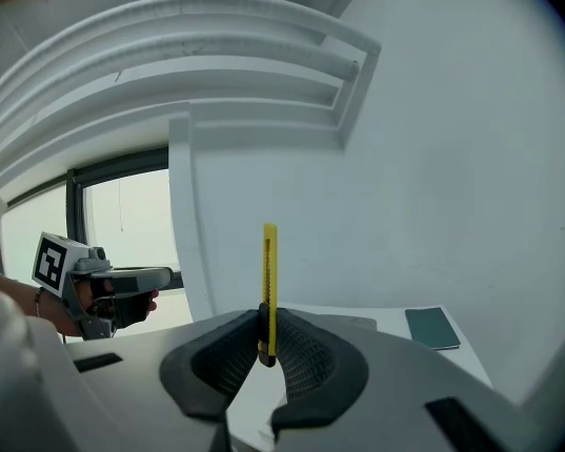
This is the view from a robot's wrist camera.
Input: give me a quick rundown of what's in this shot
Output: A black gripper is holding a slim yellow tool upright that looks like a utility knife, above a white surface with a dark green rectangular item towards the right. On the left, a person's hand holds another gripper device with a black-and-white square marker on it. Behind are plain pale walls and a bright window with a dark frame.
Input: Which is the far one, pixel (231, 193) or pixel (299, 127)?
Output: pixel (299, 127)
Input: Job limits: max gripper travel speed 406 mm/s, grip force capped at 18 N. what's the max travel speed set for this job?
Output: The max gripper travel speed is 406 mm/s.
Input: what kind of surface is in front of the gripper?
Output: A white tabletop
Input: checking depth order, pixel (361, 155) or pixel (334, 116) nearer the camera?
Output: pixel (361, 155)
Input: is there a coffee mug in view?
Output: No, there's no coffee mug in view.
Input: Kindly provide the distance between pixel (339, 254) and the utility knife at (269, 279). Give it in meters. Digits only.
Output: 0.928
Input: So how far away from us is the utility knife at (269, 279) in this picture? Give it in meters. Digits only.
Output: 0.105
